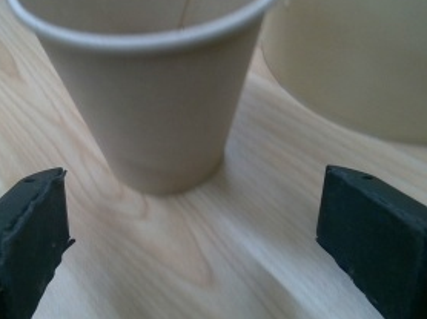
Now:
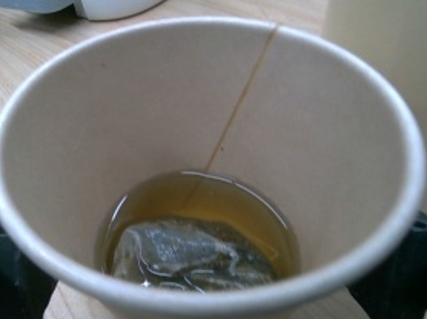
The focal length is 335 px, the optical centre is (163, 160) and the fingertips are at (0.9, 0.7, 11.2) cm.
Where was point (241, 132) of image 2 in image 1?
[197, 8]
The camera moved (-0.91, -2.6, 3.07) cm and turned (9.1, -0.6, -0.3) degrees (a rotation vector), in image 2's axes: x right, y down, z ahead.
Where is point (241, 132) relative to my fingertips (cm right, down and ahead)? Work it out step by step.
In image 1: (197, 8)
Lens distortion: small
With the camera's turn undone = (197, 8) rotated by (-9.1, 0.6, 0.3) degrees = (199, 68)
Disparity in y = 68 - 132 = -64 px
Pixels from centre = 68 - 160 = -92 px
Depth = (focal length * move down - pixels from centre * move ahead) / disparity = (335 * (-2.6) - (-92) * 3.07) / (-64) = (-871 - (-282.44)) / (-64) = -588.56 / (-64) = 9.2 cm
Right of the camera = (x - centre x) * depth / focal length = (241 - 163) * 9.2 / 335 = 2.1 cm
Down from the camera = (y - centre y) * depth / focal length = (132 - 160) * 9.2 / 335 = -0.8 cm
From the fingertips = (right, down, depth) - fingertips = (2.1, -0.8, 9.2) - (0.9, 0.7, 11.2) = (1.2, -1.5, -2.0) cm
Is that point where the fingertips would close? no
